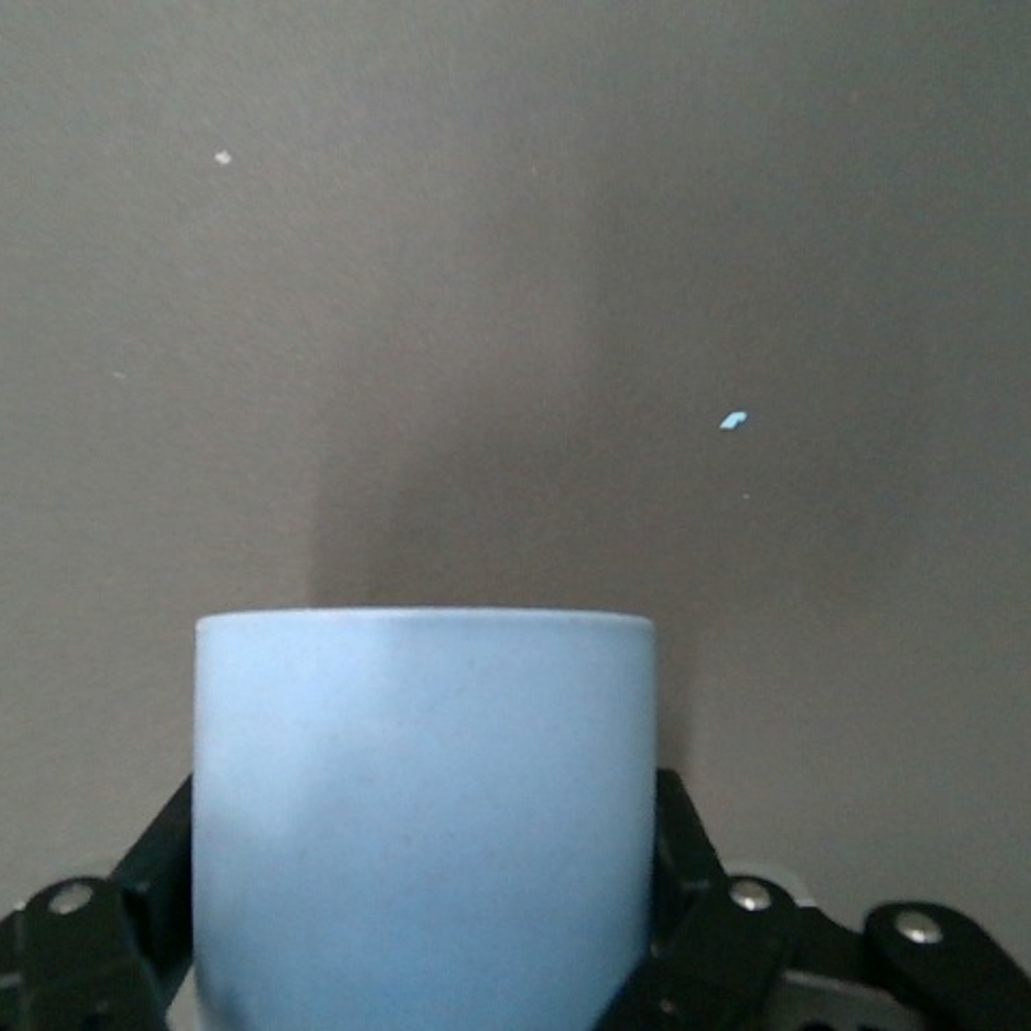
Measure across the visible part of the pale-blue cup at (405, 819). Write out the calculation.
Actual size ≈ 6.3 cm
Edge pixels: (194, 819), (651, 819)
Size in the image = 651 - 194 = 457 px
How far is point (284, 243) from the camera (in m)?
0.227
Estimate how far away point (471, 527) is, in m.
0.225
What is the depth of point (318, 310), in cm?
22.6
